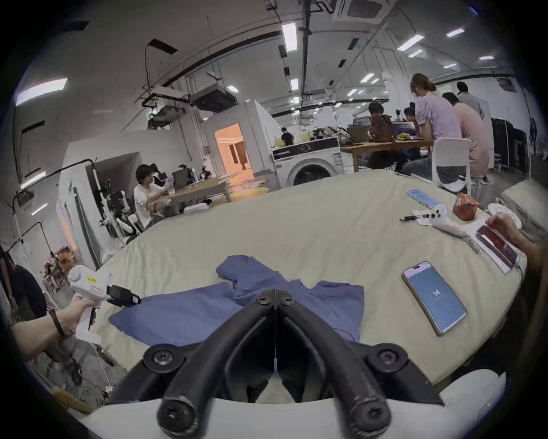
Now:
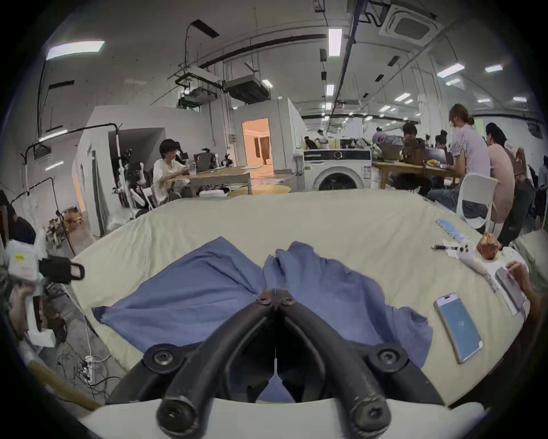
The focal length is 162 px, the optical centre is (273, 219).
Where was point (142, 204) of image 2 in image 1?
[130, 231]
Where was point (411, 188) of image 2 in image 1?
[387, 165]
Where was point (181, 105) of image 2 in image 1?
[151, 126]
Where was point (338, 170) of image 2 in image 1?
[309, 162]
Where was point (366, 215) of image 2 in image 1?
[335, 201]
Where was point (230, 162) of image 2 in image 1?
[208, 173]
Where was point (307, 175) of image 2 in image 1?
[280, 173]
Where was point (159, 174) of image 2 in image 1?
[144, 197]
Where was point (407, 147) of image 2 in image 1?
[374, 127]
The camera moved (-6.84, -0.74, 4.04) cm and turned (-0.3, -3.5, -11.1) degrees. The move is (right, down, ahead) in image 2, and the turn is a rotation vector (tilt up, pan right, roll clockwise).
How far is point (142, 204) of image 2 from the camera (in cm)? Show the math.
Match in image 1: (130, 231)
Lens distortion: too large to triangulate
Depth ≈ 228.3 cm
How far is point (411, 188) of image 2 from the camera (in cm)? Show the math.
Match in image 1: (387, 165)
Lens distortion: too large to triangulate
Depth ≈ 161.0 cm
